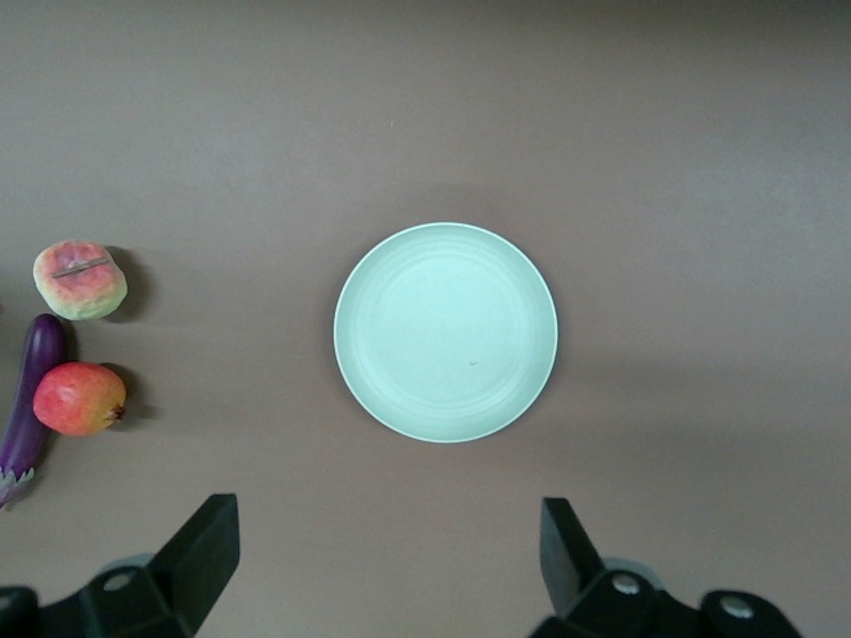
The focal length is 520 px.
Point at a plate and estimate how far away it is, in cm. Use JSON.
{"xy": [447, 326], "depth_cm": 54.3}
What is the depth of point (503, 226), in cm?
53.0
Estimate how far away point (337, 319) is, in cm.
52.4
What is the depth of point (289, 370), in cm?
56.6
